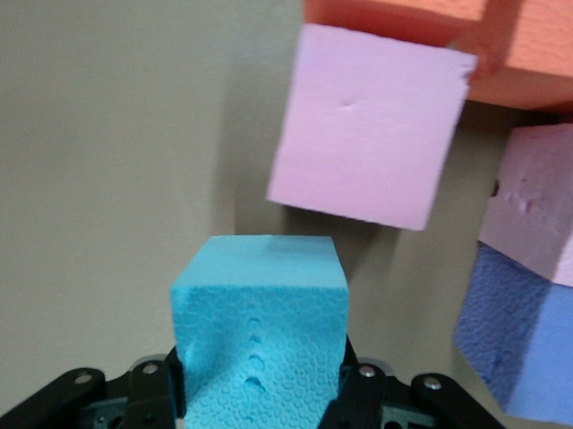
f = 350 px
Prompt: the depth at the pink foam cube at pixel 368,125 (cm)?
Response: 12.1

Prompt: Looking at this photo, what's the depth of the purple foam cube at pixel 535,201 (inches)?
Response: 5.9

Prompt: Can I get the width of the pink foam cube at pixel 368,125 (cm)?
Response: 5.8

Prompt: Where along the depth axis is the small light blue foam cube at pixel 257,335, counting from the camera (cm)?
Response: 11.6

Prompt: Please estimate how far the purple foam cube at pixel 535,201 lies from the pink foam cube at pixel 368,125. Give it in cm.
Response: 8.8

